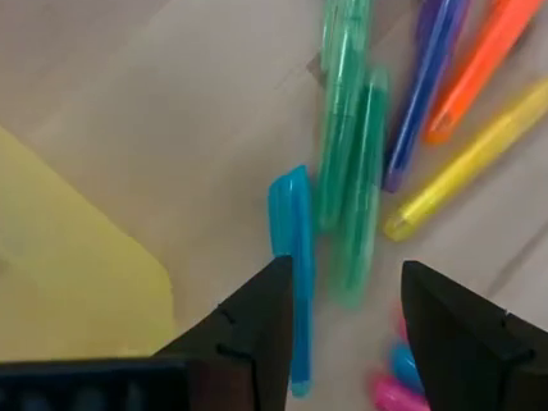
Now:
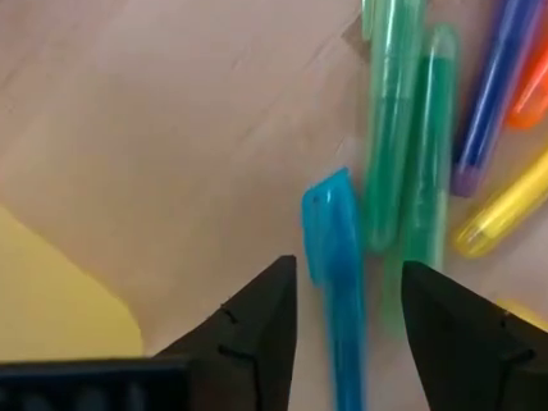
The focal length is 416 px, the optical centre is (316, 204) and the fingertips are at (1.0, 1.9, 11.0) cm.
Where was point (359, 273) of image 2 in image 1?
[309, 245]
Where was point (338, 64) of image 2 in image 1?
[302, 86]
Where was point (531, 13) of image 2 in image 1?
[441, 61]
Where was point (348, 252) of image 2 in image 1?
[303, 230]
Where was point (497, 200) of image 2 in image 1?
[415, 197]
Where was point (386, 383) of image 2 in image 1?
[333, 340]
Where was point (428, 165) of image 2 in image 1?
[365, 166]
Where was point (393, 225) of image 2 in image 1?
[338, 210]
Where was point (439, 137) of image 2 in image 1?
[374, 146]
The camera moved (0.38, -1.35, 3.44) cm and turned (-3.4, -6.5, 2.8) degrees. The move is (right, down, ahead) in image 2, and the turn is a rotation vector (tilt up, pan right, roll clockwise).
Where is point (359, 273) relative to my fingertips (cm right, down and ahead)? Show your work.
Same point in image 1: (309, 245)
Lens distortion: small
Corrected for the turn = (309, 245) rotated by (3.4, 6.5, -2.8) degrees = (358, 219)
Parallax in y = 219 - 273 = -54 px
Pixels from centre = 219 - 204 = 15 px
Depth = (focal length · move down - pixels from centre · move ahead) / parallax = (416 · (-1.35) - 15 · 3.44) / (-54) = (-561.6 - 51.6) / (-54) = -613.2 / (-54) = 11.4 cm
Right of the camera = (x - centre x) · depth / focal length = (359 - 316) · 11.4 / 416 = 1.2 cm
Down from the camera = (y - centre y) · depth / focal length = (273 - 204) · 11.4 / 416 = 1.9 cm
From the fingertips = (right, down, depth) - fingertips = (1.2, 1.9, 11.4) - (1.0, 1.9, 11.0) = (0.2, 0.0, 0.4) cm
If I closed now, would that point be between the fingertips? yes
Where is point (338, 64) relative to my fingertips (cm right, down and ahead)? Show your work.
Same point in image 1: (302, 86)
Lens distortion: small
Corrected for the turn = (302, 86) rotated by (3.4, 6.5, -2.8) degrees = (343, 58)
Parallax in y = 58 - 64 = -6 px, too small to triangulate
Depth ≈ 10.7 cm
Right of the camera = (x - centre x) · depth / focal length = (338 - 316) · 10.7 / 416 = 0.6 cm
Down from the camera = (y - centre y) · depth / focal length = (64 - 204) · 10.7 / 416 = -3.6 cm
From the fingertips = (right, down, depth) - fingertips = (0.6, -3.6, 10.7) - (1.0, 1.9, 11.0) = (-0.4, -5.5, -0.3) cm
If I closed now, would that point be between the fingertips? no
